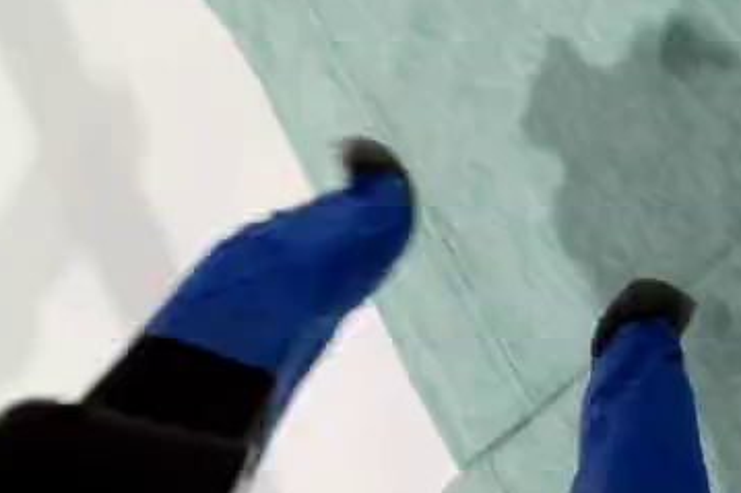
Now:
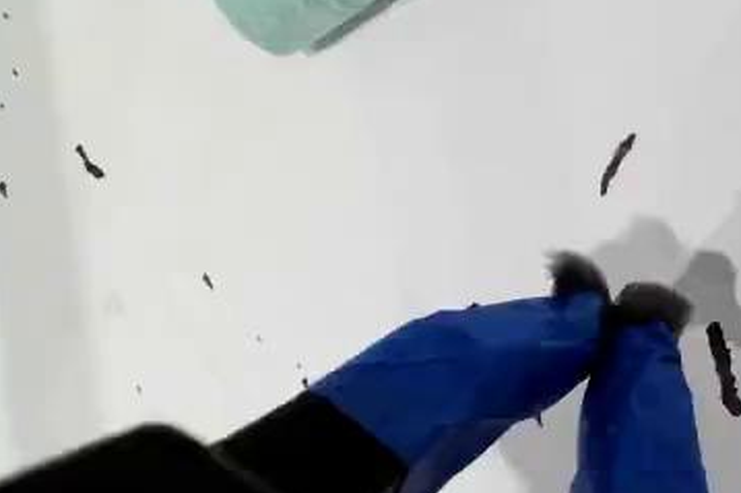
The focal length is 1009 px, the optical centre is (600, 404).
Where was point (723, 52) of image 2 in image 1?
out of view
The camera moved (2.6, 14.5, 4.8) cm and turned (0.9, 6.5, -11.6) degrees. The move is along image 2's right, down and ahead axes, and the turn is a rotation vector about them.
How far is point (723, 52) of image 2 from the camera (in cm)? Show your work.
In image 1: out of view, so can't triangulate
Depth ~ 15.5 cm
